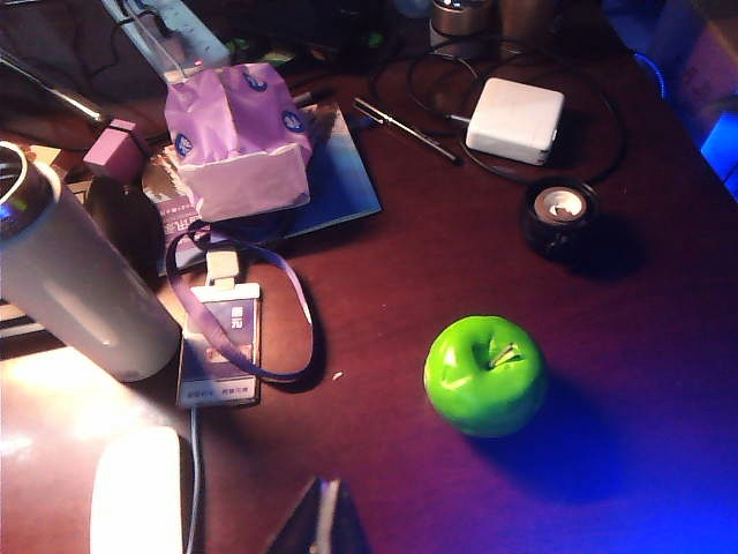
**Say which of the purple lanyard and the apple is closer to the gripper's fingertips.**
The apple.

**Looking at the image, is the pink bag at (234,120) situated on the gripper's left or right?**
Left.

**What's the z-distance of the pink bag from the camera (inches)? Round it.**
17 inches.

